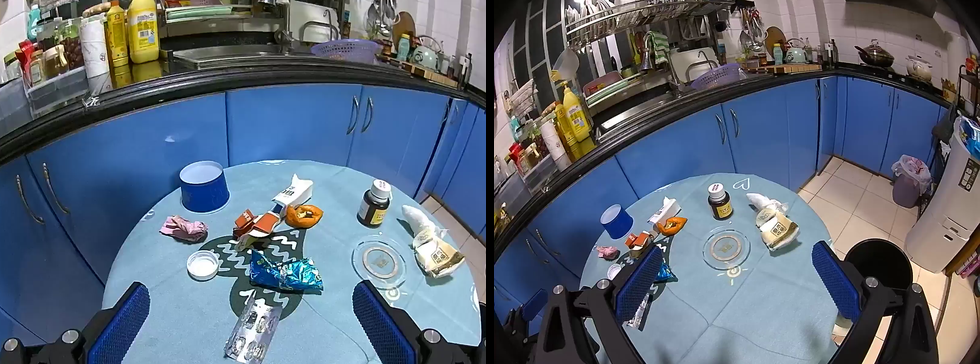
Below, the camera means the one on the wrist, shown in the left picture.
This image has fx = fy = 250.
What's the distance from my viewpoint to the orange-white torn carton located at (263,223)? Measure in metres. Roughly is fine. 0.32 metres.
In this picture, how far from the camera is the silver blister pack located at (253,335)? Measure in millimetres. 242 millimetres.
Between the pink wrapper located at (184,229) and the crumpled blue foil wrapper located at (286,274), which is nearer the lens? The crumpled blue foil wrapper.
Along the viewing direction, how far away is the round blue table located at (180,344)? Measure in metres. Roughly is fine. 0.23 metres.
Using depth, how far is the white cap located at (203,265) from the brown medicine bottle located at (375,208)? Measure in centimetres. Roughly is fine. 26 centimetres.
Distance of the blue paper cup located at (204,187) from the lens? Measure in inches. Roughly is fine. 14 inches.
